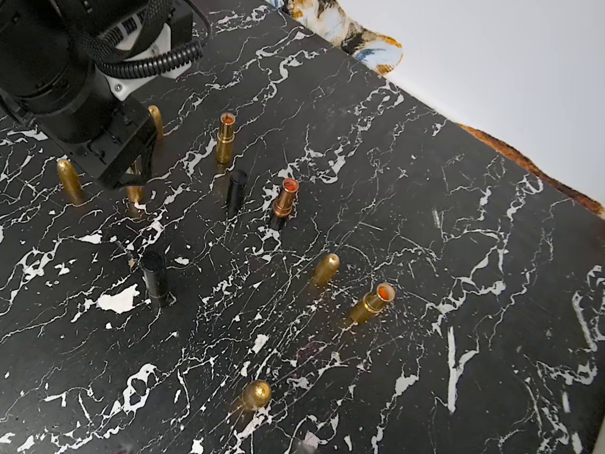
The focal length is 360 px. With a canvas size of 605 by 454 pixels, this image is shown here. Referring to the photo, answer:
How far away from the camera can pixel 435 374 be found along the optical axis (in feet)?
1.241

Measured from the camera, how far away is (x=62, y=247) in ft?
1.072

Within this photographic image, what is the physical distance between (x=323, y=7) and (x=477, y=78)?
0.249 meters

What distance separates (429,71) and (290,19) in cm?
22.5

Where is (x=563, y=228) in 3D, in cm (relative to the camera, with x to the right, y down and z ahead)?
(30.8, 0.6, 52.4)

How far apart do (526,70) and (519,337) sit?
307 millimetres

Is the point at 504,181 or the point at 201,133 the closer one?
the point at 201,133

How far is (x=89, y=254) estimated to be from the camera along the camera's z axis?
33.2 centimetres

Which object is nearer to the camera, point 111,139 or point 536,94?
point 111,139

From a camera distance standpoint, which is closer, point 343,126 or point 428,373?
point 428,373

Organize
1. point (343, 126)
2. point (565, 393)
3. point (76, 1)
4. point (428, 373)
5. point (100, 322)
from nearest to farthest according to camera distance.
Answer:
point (76, 1) < point (100, 322) < point (428, 373) < point (565, 393) < point (343, 126)

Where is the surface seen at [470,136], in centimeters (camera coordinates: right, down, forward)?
(22.0, -11.2, 57.0)

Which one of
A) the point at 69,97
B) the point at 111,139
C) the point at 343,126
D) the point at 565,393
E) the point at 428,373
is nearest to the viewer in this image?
the point at 69,97

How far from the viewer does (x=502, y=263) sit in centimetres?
47.1

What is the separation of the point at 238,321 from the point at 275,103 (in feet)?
0.973

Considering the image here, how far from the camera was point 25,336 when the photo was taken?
27.5cm

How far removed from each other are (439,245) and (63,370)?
1.382 feet

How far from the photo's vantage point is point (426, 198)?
1.618 ft

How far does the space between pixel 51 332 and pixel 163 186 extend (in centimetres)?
18.9

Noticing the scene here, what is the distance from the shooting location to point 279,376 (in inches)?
12.99

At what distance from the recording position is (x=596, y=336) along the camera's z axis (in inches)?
17.84

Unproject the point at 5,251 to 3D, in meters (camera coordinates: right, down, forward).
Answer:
(-0.302, 0.021, 0.306)

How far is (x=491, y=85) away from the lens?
560 mm
